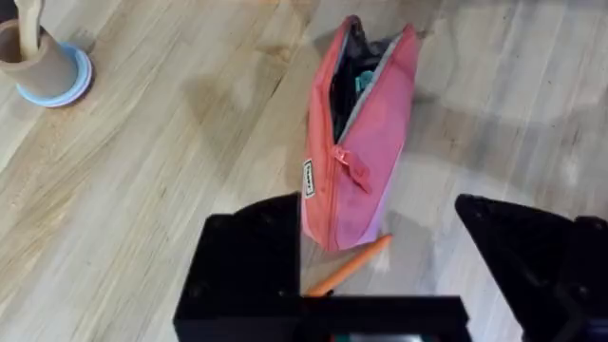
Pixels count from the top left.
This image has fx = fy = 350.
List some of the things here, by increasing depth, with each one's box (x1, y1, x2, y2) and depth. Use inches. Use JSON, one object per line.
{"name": "pink pencil case", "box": [301, 16, 418, 251], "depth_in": 12.8}
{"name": "wooden utensil", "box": [14, 0, 44, 60], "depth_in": 13.2}
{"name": "orange pencil", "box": [307, 235, 392, 296], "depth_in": 13.9}
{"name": "brown cup", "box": [0, 20, 78, 98], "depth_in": 14.2}
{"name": "light blue coaster", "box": [17, 43, 93, 107], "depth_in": 15.5}

